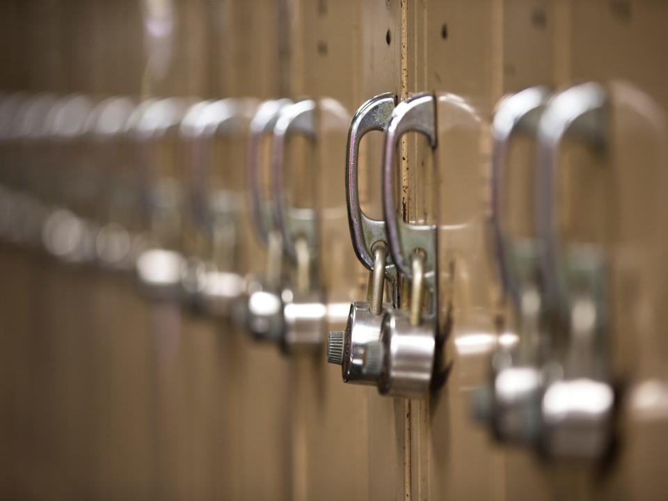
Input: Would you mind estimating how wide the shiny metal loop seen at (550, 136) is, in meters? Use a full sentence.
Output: A grasp on the shiny metal loop seen at (550, 136) requires a jaw opening of about 0.032 meters.
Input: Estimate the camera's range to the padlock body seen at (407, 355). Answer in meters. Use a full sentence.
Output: The depth of the padlock body seen at (407, 355) is 0.823 meters.
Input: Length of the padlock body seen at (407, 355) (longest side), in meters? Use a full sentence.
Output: Lengthwise, the padlock body seen at (407, 355) comes in at around 0.047 meters.
